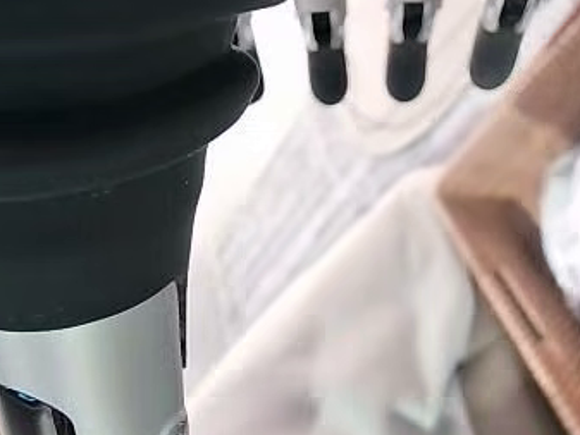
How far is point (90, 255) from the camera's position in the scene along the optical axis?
6.4 cm

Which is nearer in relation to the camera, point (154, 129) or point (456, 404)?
point (154, 129)

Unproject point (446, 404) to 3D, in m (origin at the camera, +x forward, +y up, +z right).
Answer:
(0.410, -0.146, 0.122)

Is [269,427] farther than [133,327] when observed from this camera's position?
Yes

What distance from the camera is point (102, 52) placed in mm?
55

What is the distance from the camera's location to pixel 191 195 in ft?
0.235

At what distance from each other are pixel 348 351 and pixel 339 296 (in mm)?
54

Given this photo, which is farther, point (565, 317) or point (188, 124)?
point (565, 317)

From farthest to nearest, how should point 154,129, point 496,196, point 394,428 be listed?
point 496,196 → point 394,428 → point 154,129

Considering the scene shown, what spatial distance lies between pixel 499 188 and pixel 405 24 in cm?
37.6

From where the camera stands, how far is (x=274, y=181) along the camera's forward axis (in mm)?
1257

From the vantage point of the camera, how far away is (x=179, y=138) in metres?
0.061

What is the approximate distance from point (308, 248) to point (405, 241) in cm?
62.3

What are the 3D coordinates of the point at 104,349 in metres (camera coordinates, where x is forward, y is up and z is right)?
(0.072, -0.017, -0.024)

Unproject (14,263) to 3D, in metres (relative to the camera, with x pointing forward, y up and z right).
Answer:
(0.063, -0.005, -0.030)

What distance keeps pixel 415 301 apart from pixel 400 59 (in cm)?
30.4

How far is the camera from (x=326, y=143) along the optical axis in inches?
43.09

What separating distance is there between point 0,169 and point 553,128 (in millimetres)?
483

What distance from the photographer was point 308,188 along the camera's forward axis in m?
1.129

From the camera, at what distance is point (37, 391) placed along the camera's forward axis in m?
0.074

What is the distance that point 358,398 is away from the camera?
1.388ft

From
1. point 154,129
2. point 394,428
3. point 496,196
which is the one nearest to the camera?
point 154,129
